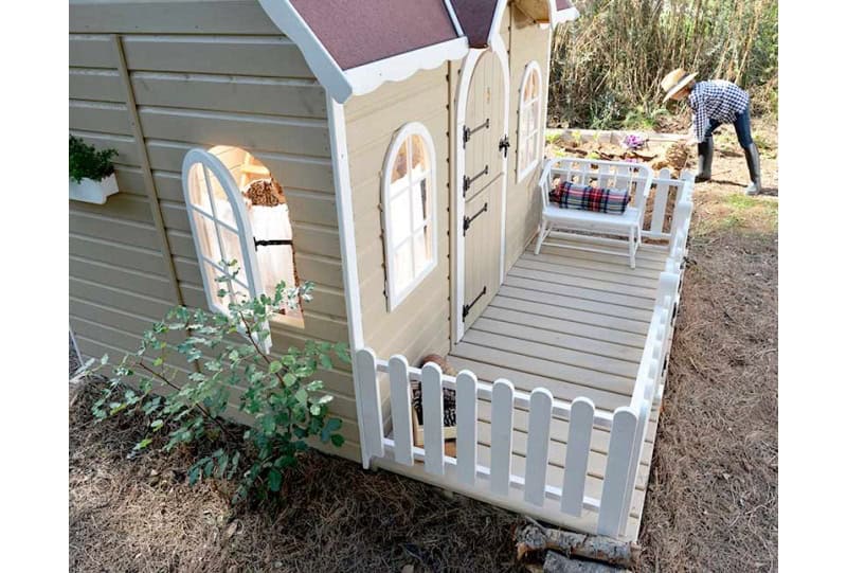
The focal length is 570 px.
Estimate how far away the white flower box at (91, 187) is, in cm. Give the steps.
Edge pixels: (68, 195), (119, 187)
Actual size ≈ 29.4 cm
Size in pixels = √((119 − 68)² + (195 − 187)²) = 52 px
Distance from the camera = focal length × actual size / size in pixels = 570 × 29.4 / 52 = 322.3 cm
